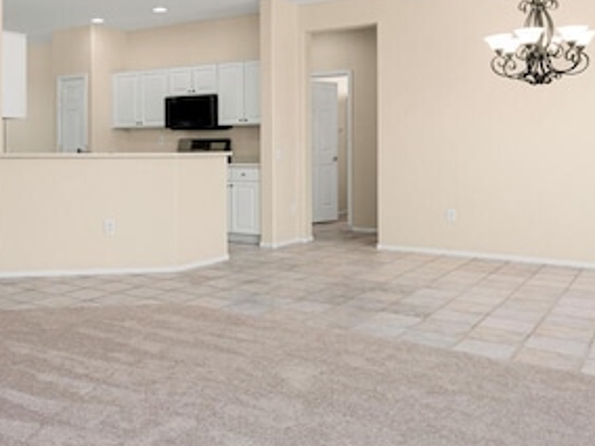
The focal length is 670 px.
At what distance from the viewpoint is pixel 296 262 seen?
20.3 feet

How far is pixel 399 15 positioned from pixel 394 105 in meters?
0.89

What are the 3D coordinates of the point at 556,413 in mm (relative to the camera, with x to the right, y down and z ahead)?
(962, 714, 2864)

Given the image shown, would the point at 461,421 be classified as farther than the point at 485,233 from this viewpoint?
No

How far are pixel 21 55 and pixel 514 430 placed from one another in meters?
4.80

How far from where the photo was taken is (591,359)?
11.9ft

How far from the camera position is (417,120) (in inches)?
268

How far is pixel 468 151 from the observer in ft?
21.7

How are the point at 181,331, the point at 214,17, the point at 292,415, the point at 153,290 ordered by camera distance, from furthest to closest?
the point at 214,17, the point at 153,290, the point at 181,331, the point at 292,415

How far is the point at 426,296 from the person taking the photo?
195 inches

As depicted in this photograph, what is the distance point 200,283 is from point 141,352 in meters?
1.77

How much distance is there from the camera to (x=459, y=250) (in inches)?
267

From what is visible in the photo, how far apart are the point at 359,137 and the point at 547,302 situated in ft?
13.7

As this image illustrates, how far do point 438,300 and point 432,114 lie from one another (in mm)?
2498

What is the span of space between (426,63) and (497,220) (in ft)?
5.32

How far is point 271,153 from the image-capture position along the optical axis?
7008mm

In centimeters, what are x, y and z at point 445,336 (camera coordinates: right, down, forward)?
(77, 60, 393)

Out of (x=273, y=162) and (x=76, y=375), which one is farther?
(x=273, y=162)

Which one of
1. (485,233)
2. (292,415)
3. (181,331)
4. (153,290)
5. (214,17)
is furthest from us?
(214,17)

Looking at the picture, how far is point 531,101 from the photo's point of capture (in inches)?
248

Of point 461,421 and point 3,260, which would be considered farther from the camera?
point 3,260

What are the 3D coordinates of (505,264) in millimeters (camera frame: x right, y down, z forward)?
(1779, 337, 6349)

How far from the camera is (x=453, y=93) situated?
21.7 feet
